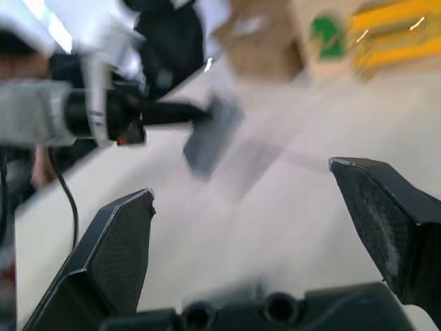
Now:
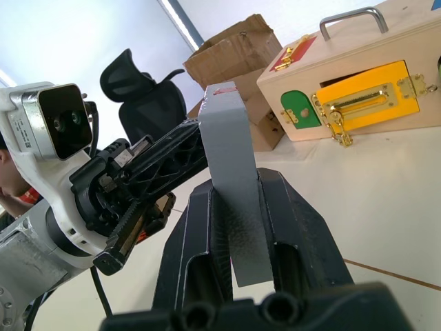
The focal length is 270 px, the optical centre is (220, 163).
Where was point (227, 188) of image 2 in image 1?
moved
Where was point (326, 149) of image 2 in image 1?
[344, 86]
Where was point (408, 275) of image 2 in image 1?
hidden
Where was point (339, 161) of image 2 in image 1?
[355, 96]
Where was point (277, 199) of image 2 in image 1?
on the gripper
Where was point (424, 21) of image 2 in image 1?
out of view
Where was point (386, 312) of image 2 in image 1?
on the gripper
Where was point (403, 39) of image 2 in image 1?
out of view
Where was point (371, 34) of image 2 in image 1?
out of view
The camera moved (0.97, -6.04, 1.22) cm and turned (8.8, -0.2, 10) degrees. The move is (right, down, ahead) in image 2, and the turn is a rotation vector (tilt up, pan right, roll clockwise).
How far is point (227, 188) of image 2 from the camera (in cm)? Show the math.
In image 1: it moved, so can't triangulate
Estimated depth ≈ 8.8 cm
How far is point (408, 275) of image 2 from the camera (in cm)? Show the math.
In image 1: hidden, so can't triangulate
Estimated depth ≈ 21.1 cm
